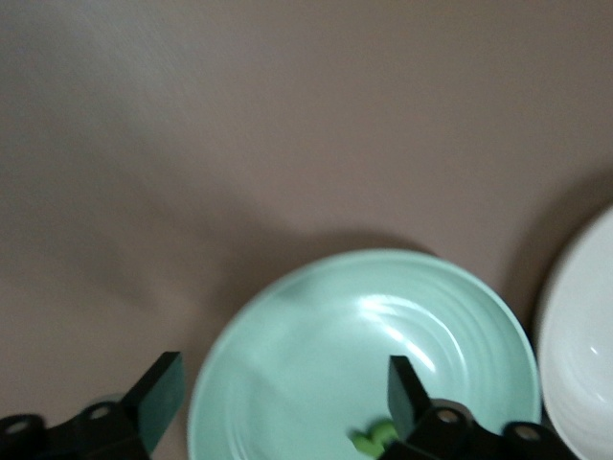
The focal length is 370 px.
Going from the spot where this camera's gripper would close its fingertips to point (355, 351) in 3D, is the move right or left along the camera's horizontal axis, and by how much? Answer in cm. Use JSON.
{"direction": "right", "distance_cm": 3.8}

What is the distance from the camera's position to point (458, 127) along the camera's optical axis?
8.65 inches

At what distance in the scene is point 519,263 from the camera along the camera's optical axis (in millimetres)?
239

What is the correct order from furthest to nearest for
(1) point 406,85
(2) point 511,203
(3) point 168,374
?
(2) point 511,203, (1) point 406,85, (3) point 168,374

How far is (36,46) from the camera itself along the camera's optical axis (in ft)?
0.59

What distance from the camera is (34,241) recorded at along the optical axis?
19.2 cm

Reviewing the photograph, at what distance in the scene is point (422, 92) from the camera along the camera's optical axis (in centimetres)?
21.3

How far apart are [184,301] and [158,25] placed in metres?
0.15

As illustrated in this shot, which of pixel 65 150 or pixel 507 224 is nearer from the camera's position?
pixel 65 150

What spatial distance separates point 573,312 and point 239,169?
0.773ft

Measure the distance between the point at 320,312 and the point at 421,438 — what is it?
12.4 centimetres

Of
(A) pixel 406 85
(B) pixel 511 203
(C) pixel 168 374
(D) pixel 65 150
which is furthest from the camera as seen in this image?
(B) pixel 511 203

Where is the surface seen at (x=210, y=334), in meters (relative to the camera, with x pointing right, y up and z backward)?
(-0.057, -0.058, -0.214)

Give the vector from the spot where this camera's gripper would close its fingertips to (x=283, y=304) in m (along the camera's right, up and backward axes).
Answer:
(-0.004, 0.023, -0.044)

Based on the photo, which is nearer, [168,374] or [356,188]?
[168,374]

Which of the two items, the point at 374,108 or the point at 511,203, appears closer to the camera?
the point at 374,108

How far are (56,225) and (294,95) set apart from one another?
0.471ft

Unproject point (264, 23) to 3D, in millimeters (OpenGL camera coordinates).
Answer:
(-24, 111, -195)

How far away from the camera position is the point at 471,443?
3.91 inches

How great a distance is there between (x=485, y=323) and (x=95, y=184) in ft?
0.75

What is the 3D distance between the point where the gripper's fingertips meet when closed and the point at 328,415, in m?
0.08

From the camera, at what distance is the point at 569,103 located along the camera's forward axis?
0.23 metres

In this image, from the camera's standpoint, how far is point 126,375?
210mm

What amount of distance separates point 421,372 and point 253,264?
12.5 cm

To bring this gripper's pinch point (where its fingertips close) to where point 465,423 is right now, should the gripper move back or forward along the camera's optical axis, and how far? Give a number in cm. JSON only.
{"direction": "back", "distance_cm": 6.1}

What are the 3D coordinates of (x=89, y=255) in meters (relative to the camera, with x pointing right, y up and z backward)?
(-0.118, -0.011, -0.197)

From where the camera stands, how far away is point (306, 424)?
22.4 cm
